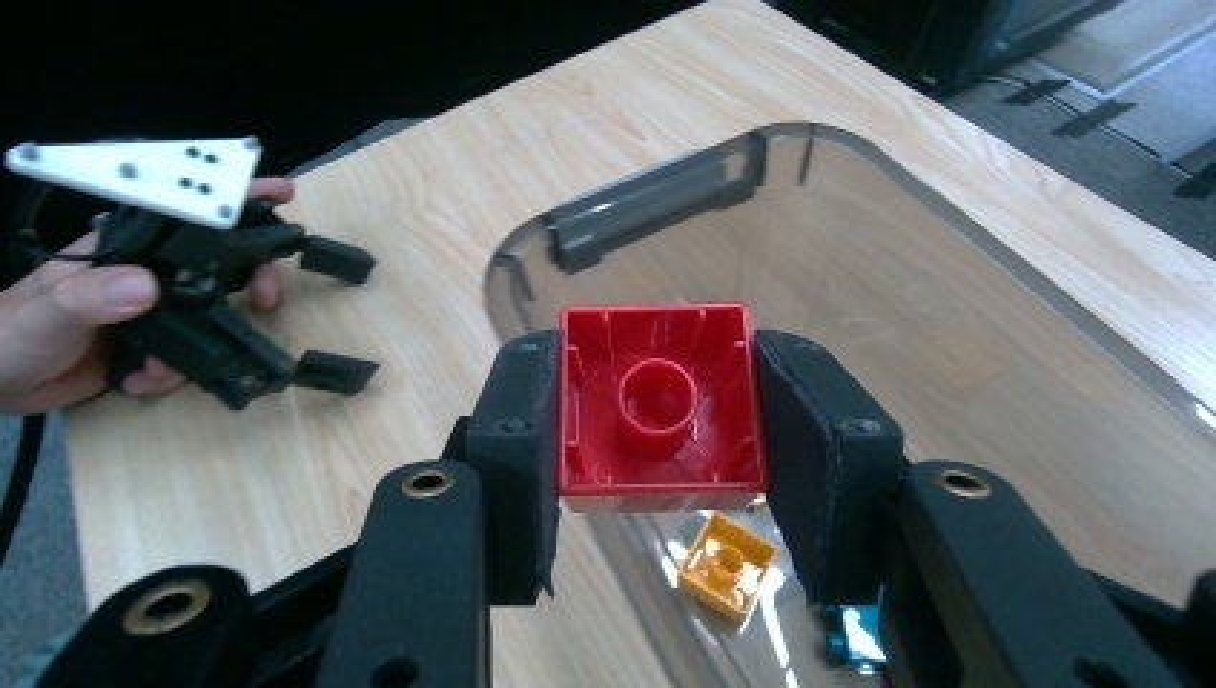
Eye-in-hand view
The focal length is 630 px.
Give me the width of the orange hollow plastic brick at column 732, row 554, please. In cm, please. 3.2
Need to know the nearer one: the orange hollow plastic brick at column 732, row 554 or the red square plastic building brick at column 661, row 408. red square plastic building brick
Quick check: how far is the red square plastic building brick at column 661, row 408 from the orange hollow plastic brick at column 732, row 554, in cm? 18.3
